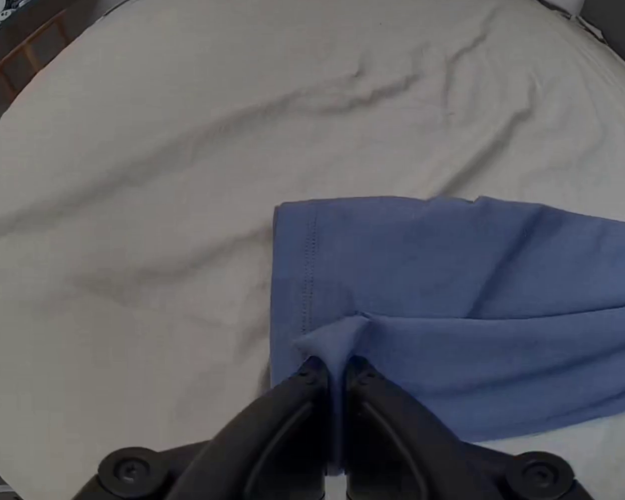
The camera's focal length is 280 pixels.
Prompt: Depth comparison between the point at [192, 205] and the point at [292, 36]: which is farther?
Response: The point at [292, 36].

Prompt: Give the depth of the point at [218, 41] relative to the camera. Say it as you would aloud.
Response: Thirty centimetres.

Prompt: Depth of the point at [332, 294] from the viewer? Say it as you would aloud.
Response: Fifteen centimetres.

